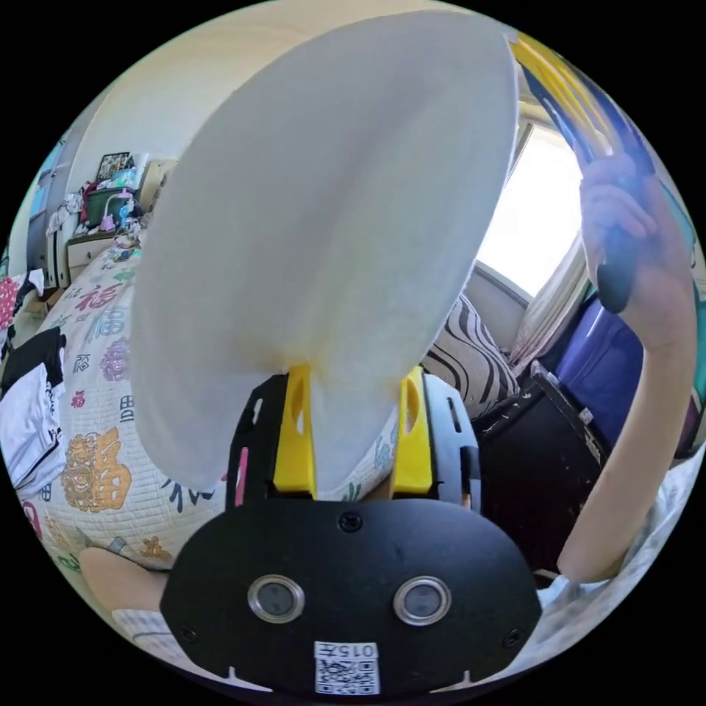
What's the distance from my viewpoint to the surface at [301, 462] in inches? I'd estimate 3 inches.
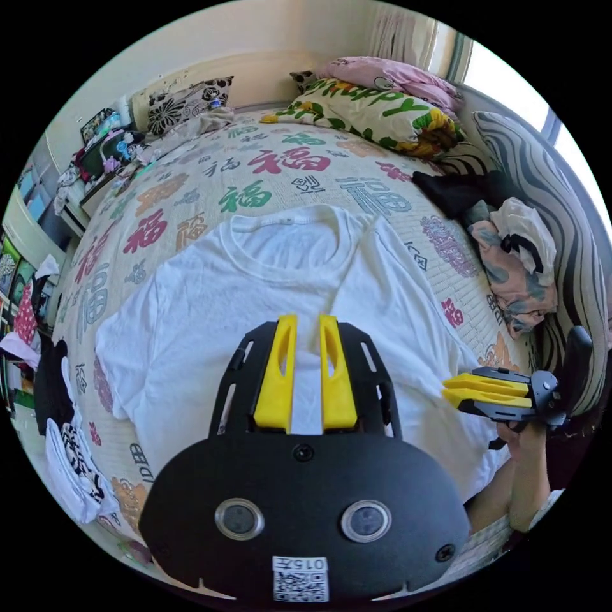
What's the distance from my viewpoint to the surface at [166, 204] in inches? I'd estimate 12 inches.
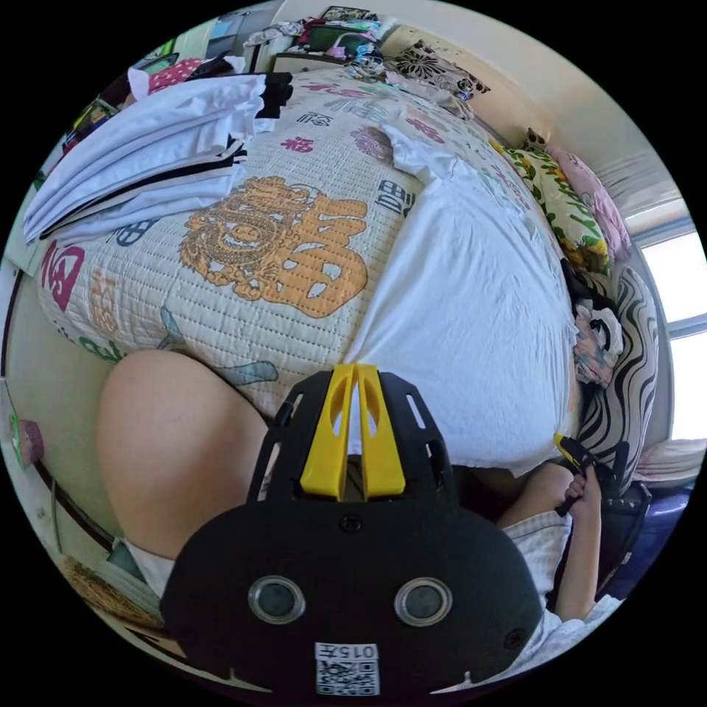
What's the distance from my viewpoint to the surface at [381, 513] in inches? I'd estimate 2 inches.
